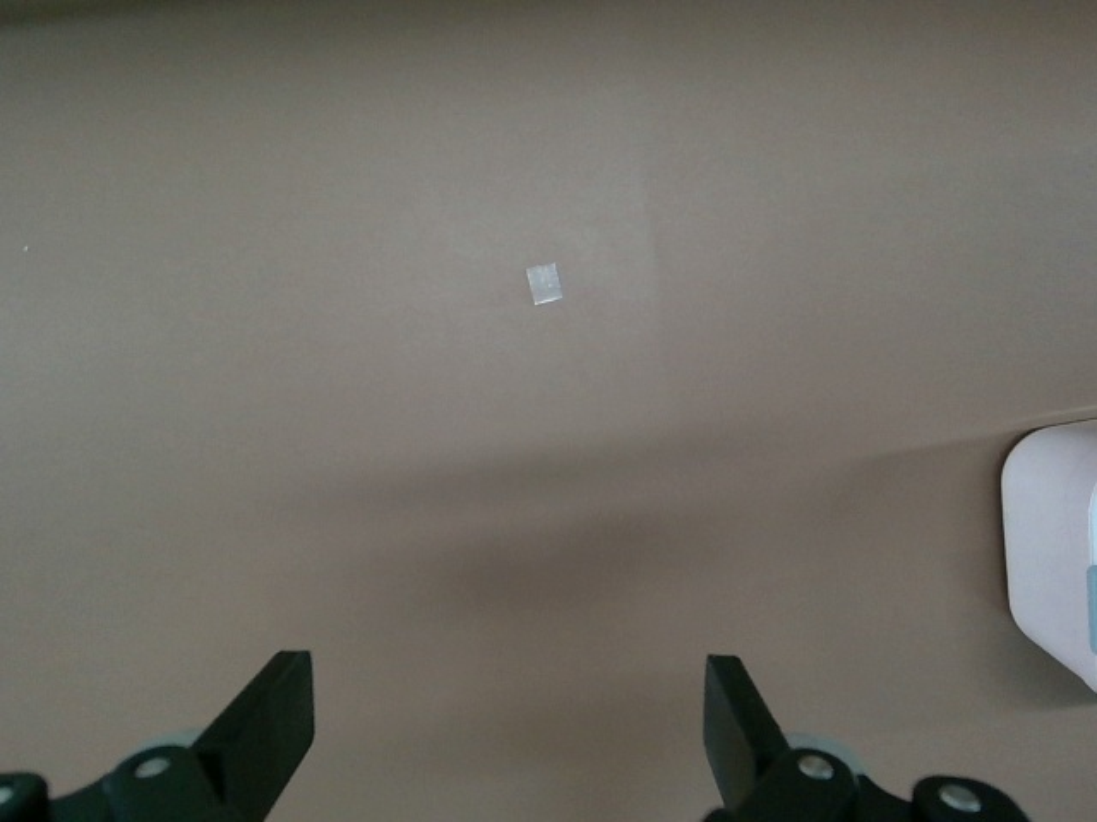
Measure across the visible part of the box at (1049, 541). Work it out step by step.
True span ≈ 18.0 cm
Opposite edges: (1049, 428), (1049, 651)
Span in the image = 651 − 428 = 223 px
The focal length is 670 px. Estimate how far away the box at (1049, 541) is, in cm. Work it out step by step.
Distance from the camera = focal length × true span ÷ span in the image = 670 × 18.0 ÷ 223 = 54.1 cm
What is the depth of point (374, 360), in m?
0.550
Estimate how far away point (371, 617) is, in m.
0.584
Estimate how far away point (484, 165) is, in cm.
52.8
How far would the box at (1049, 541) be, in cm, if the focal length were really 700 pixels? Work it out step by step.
Distance from the camera = focal length × true span ÷ span in the image = 700 × 18.0 ÷ 223 = 56.5 cm
